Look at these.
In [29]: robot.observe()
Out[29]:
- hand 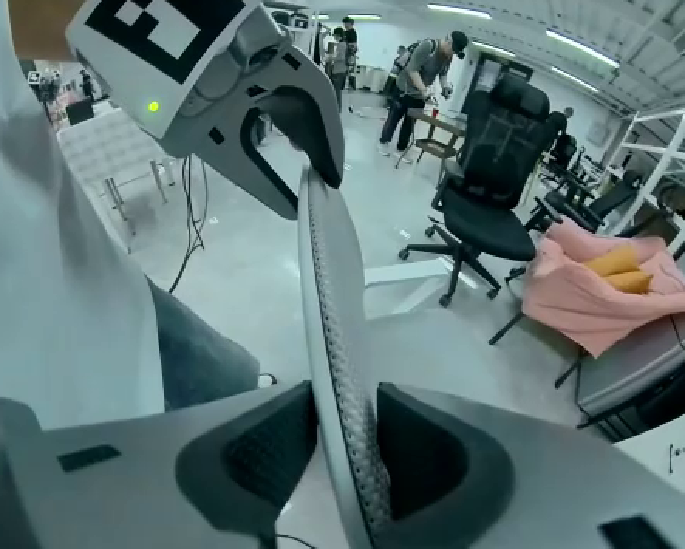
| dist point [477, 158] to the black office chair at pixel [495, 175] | 15.3 centimetres. |
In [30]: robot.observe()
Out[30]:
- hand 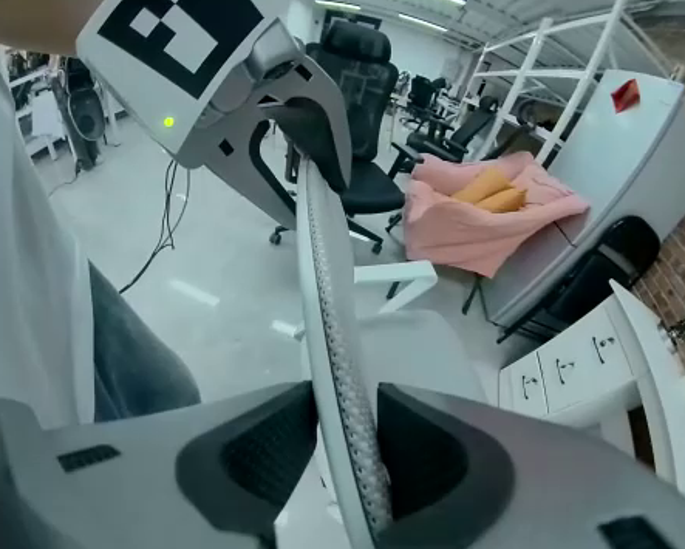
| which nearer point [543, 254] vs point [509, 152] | Point [543, 254]. |
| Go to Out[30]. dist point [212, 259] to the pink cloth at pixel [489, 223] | 133.2 centimetres. |
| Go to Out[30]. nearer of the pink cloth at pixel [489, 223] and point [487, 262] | The pink cloth at pixel [489, 223]. |
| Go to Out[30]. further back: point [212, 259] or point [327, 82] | Point [212, 259]. |
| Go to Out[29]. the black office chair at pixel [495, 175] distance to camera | 113.1 centimetres. |
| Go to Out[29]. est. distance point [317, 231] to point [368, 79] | 658.7 centimetres. |
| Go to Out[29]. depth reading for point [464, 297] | 128.3 centimetres. |
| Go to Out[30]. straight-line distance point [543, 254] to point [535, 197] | 28.5 centimetres. |
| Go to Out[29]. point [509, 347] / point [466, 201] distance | 84.6 centimetres. |
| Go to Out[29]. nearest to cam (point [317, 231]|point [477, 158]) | Point [317, 231]. |
